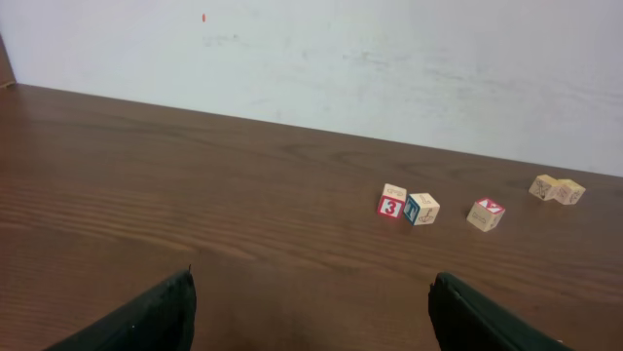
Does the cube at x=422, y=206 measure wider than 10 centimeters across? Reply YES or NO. NO
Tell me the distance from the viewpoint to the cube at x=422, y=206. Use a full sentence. The cube at x=422, y=206 appears at a camera distance of 38.8 centimeters.
